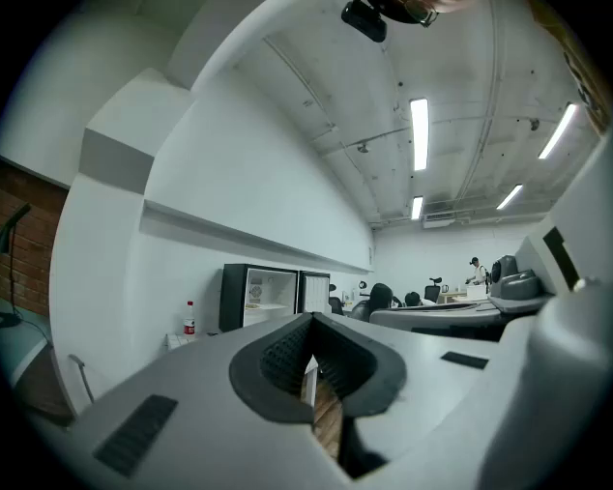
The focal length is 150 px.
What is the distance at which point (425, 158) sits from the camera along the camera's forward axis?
1.518 m

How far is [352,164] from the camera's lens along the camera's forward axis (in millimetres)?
2233

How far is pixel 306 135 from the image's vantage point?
172.7 centimetres

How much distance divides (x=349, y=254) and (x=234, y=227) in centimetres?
215.0

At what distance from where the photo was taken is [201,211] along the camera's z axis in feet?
2.389

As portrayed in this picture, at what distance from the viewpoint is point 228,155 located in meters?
0.866

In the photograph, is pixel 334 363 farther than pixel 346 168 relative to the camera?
No

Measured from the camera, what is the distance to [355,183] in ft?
8.838

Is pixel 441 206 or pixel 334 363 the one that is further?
pixel 441 206

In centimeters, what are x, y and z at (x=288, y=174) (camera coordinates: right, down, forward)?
(-18.5, -72.8, 140.7)

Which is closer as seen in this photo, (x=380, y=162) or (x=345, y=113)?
(x=345, y=113)

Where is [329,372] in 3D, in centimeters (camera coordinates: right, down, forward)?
(1.5, 8.8, 8.1)

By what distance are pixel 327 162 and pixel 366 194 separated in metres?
1.291

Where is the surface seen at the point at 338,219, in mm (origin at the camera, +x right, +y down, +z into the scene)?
(534, -416, 2351)

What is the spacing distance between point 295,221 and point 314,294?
0.726 meters

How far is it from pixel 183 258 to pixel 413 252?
17.463 ft

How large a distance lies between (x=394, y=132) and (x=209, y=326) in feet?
9.116

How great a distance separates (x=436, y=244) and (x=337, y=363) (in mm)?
5490

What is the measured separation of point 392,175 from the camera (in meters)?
2.547

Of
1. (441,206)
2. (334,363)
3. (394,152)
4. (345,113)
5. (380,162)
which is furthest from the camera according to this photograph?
(441,206)

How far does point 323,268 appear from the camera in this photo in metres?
2.085

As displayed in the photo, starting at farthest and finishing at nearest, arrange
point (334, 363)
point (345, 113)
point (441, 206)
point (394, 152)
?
point (441, 206)
point (394, 152)
point (345, 113)
point (334, 363)

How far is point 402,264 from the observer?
4.125 m
